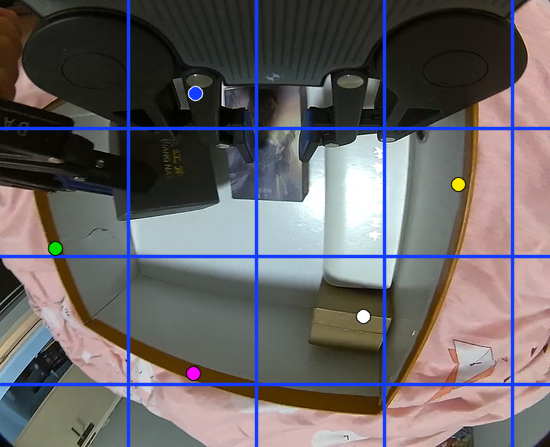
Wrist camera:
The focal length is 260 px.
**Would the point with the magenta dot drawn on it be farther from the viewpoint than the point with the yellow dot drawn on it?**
Yes

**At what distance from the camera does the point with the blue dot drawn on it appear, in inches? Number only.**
2.6

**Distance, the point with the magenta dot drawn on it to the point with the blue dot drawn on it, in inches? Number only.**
7.7

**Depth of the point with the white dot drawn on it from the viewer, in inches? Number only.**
6.5

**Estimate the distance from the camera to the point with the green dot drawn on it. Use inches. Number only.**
7.0

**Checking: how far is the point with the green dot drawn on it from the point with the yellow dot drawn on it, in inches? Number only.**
11.7

